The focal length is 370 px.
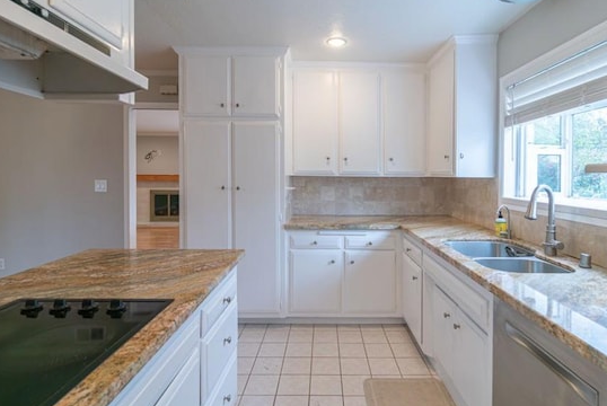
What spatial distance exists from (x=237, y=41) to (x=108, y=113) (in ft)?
5.66

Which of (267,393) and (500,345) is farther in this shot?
(267,393)

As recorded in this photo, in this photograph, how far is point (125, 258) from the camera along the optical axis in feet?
5.99

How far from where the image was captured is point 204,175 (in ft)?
10.4

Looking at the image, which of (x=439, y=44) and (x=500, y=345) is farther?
(x=439, y=44)

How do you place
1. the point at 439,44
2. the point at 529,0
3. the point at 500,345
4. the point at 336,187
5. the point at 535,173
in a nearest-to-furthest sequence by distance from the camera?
the point at 500,345, the point at 529,0, the point at 535,173, the point at 439,44, the point at 336,187

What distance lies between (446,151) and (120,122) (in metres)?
3.17

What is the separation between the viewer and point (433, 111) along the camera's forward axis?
3231 mm

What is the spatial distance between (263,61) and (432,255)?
2086 mm

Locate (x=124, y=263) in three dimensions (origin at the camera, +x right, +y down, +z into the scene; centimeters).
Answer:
(-82, 28, 173)

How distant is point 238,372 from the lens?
2.49 m

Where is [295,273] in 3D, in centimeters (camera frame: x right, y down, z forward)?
(-7, 62, 322)

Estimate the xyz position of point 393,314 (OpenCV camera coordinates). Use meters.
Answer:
(0.80, 0.98, 3.21)

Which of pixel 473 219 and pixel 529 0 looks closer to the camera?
pixel 529 0

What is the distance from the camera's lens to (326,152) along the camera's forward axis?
11.3 ft

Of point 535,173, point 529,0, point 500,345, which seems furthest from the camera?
point 535,173

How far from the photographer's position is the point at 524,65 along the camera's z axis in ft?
7.67

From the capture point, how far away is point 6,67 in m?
1.42

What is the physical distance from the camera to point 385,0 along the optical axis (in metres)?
2.23

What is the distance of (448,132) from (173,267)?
2.30 metres

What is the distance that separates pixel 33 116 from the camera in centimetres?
392

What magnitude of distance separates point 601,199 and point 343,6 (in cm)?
182

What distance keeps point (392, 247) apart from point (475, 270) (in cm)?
158
